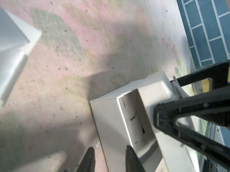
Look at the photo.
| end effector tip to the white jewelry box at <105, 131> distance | 1.5 cm |
